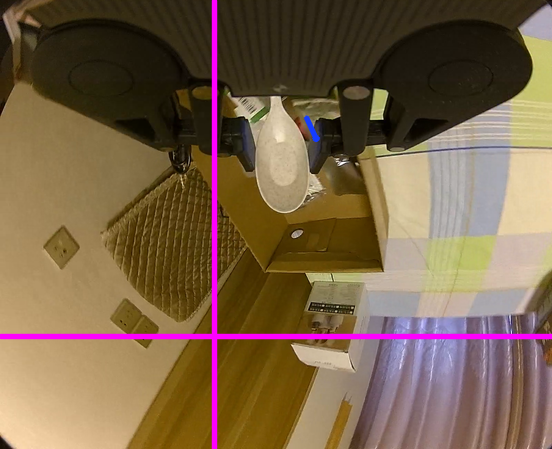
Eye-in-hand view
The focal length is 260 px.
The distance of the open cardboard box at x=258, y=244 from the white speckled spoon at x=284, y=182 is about 0.293 m.
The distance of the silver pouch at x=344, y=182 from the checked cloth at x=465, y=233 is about 0.259 m.
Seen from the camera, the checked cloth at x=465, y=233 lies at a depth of 0.384 m.
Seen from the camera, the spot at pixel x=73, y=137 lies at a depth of 0.542 m.
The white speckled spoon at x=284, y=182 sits 0.160 m from the camera.
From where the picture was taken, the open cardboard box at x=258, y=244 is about 0.444 m away.
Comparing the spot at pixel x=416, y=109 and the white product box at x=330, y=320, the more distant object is the white product box at x=330, y=320.
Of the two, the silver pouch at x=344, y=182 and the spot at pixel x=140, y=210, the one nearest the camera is the silver pouch at x=344, y=182.
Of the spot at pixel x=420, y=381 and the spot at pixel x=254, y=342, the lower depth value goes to the spot at pixel x=254, y=342.
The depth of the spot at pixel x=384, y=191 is 0.405 m.
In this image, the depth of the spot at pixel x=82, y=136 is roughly 0.571 m.
